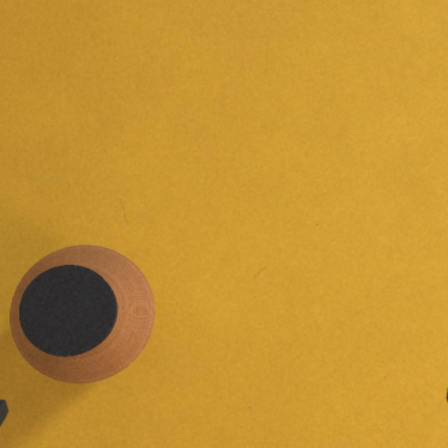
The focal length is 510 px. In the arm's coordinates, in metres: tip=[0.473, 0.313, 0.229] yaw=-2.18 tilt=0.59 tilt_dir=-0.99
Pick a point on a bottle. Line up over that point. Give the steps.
Bottle: pixel (82, 314)
Where the gripper would land: (171, 348)
Gap right in the image ≈ -0.037 m
Gap up in the image ≈ 0.020 m
Image right, in the arm's axes = (cos(yaw), sin(yaw)) = (cos(-2.18), sin(-2.18)) = (-0.572, -0.820)
Image up, in the arm's axes = (-sin(yaw), cos(yaw)) = (0.820, -0.572)
Move = gap right × image right + gap up × image up = -0.037 × (-0.572, -0.820) + 0.020 × (0.820, -0.572) = (0.038, 0.019) m
Target = tip + move = (0.473, 0.313) + (0.038, 0.019) = (0.511, 0.332) m
Distance to move = √(0.038² + 0.019²) = 0.042 m
Already lined up (within 0.02 m)? 0.042 ≥ 0.02, so no
